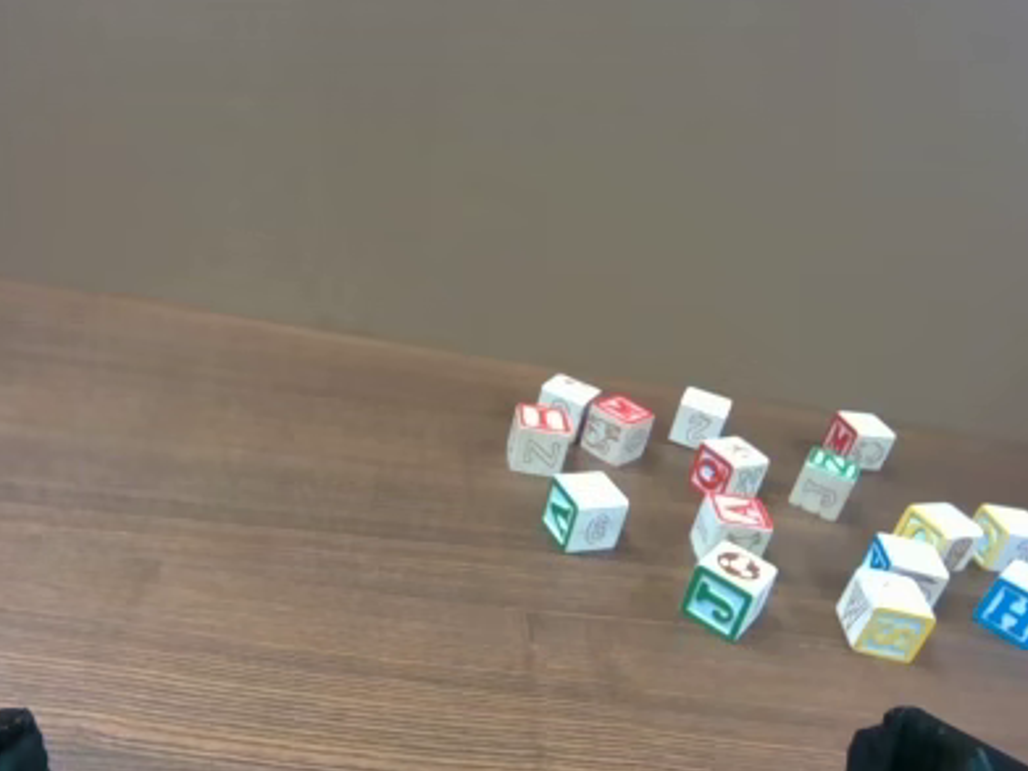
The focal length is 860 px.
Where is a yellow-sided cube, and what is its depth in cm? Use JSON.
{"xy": [887, 617], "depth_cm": 38.8}
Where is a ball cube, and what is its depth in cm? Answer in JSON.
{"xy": [1021, 606], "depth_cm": 42.4}
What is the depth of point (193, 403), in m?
0.475
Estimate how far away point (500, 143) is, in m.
0.552
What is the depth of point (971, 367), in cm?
64.3
